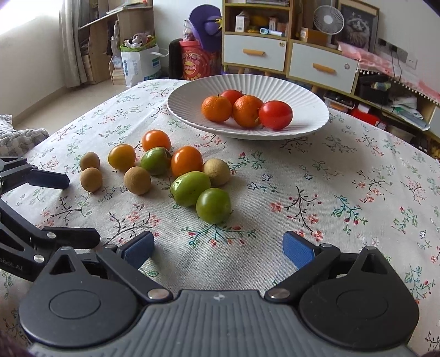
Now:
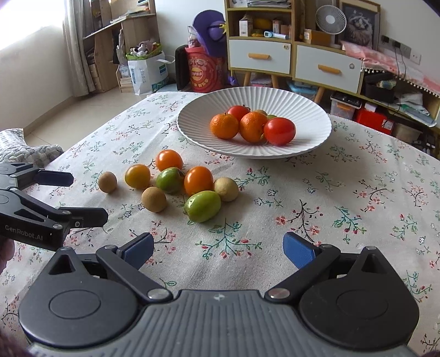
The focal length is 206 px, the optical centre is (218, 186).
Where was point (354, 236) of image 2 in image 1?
[354, 226]
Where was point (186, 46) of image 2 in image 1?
[181, 39]
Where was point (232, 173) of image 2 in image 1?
[223, 156]
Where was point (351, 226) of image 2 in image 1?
[352, 216]
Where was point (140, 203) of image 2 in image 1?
[123, 186]
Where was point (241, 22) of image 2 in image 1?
[237, 18]
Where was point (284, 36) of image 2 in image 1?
[280, 34]
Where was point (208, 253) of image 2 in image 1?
[195, 240]
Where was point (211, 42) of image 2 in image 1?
[206, 36]
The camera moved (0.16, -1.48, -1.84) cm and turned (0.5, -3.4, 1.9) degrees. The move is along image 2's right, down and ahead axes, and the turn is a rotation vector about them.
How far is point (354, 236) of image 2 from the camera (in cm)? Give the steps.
Same point in image 1: (354, 226)
Lens distortion: too large to triangulate
Depth by eye ≈ 16.3 cm
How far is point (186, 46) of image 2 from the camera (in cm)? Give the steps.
Same point in image 1: (181, 39)
Lens distortion: too large to triangulate
Depth by eye ≈ 118.1 cm
